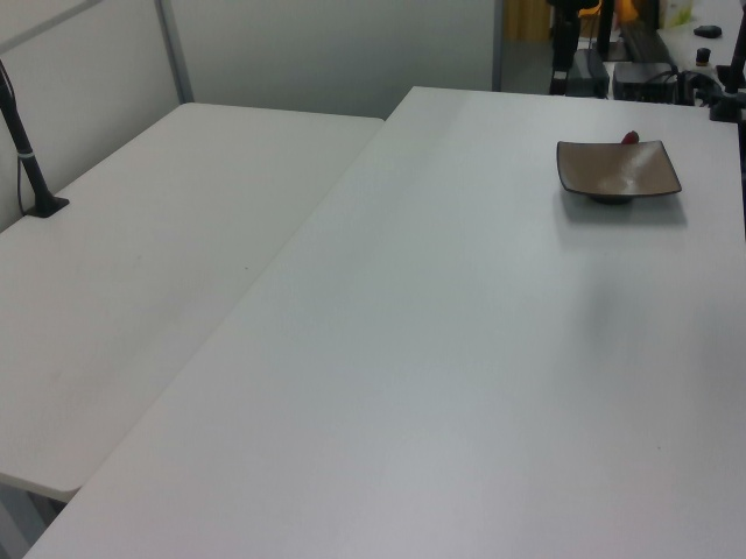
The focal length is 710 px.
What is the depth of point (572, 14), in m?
0.970
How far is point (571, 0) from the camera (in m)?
0.961
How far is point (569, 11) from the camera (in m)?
0.969
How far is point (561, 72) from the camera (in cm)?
99.8
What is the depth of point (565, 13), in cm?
97.2
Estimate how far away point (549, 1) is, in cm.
98.2
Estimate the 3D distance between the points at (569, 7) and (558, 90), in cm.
11.0
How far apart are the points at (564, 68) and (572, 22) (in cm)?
6.2
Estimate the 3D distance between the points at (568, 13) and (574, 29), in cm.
3.5
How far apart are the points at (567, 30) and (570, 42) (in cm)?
1.6
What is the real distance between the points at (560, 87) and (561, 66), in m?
0.039
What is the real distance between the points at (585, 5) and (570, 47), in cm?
6.1
